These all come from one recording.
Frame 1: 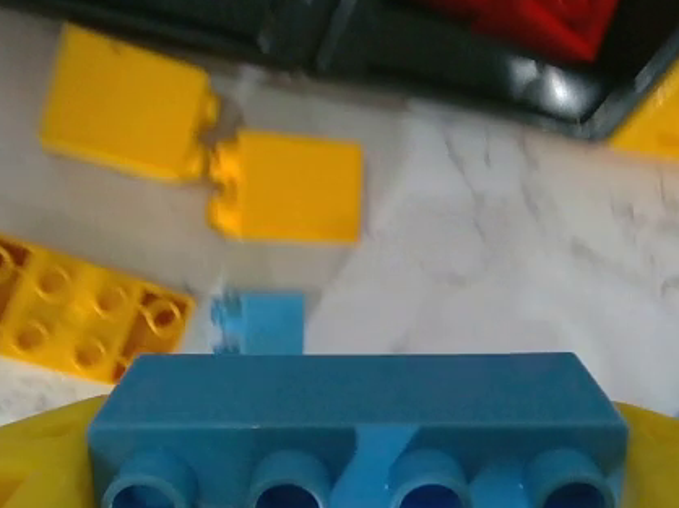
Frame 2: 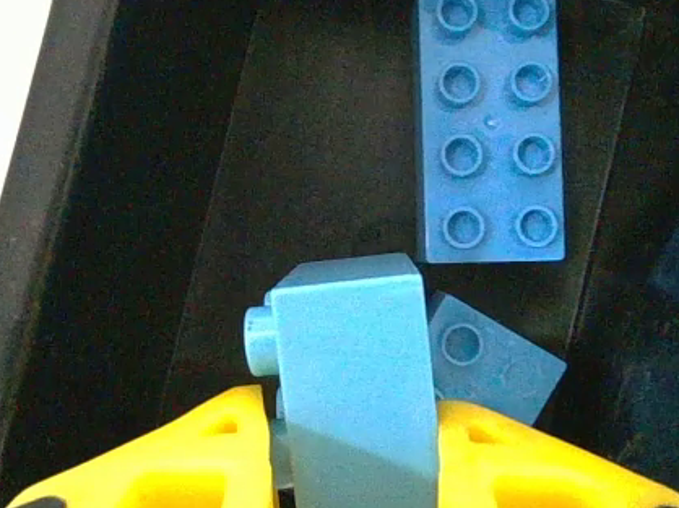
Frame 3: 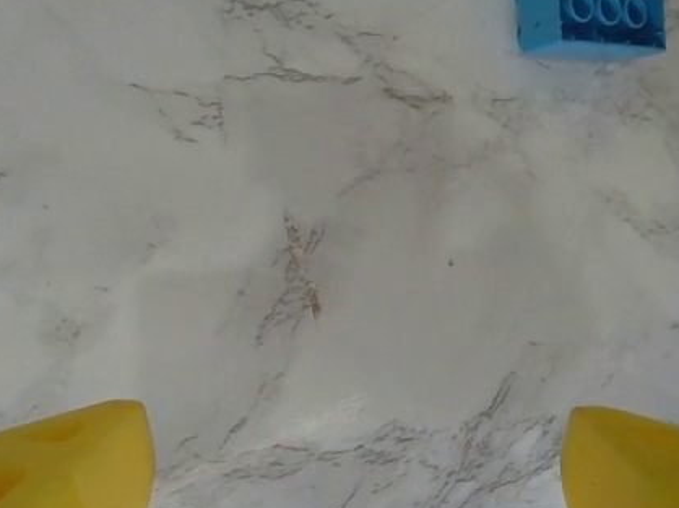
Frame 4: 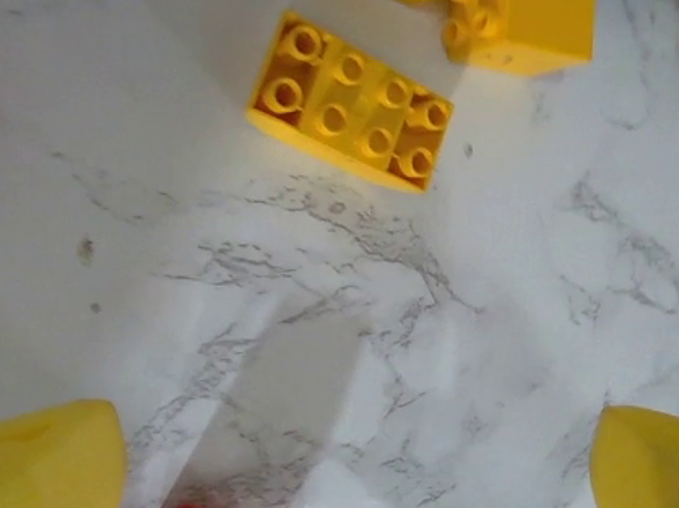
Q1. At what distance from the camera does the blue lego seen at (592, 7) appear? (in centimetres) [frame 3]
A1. 23.6 centimetres

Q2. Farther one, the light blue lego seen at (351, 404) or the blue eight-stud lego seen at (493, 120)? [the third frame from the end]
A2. the blue eight-stud lego

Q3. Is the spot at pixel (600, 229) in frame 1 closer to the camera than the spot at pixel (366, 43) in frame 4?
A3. no

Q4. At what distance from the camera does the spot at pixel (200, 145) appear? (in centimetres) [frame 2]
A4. 14.2 centimetres

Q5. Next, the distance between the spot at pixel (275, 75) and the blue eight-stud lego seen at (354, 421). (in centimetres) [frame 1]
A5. 16.8 centimetres

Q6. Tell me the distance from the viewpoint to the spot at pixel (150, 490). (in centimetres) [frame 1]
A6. 7.6 centimetres

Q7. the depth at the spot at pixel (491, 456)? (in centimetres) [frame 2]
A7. 7.4 centimetres

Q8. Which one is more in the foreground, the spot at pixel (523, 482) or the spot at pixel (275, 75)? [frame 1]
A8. the spot at pixel (523, 482)

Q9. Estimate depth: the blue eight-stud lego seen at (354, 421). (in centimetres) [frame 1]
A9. 7.6 centimetres

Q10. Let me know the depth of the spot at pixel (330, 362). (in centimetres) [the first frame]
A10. 9.0 centimetres

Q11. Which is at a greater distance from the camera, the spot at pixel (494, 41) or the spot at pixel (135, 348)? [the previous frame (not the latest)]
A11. the spot at pixel (494, 41)

